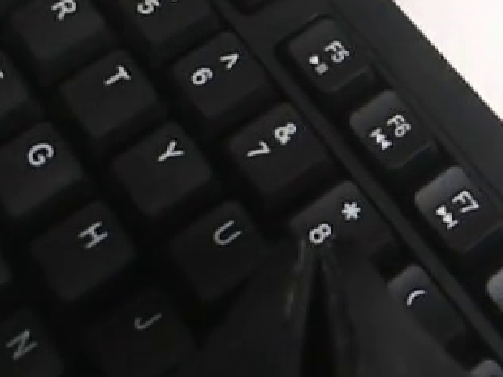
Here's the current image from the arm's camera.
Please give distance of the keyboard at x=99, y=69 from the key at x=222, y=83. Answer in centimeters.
around 2.4 centimeters
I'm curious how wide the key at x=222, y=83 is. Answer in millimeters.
around 15 millimeters
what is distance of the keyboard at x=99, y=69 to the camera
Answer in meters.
around 0.150 meters
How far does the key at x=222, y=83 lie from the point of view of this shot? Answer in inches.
around 5.9 inches
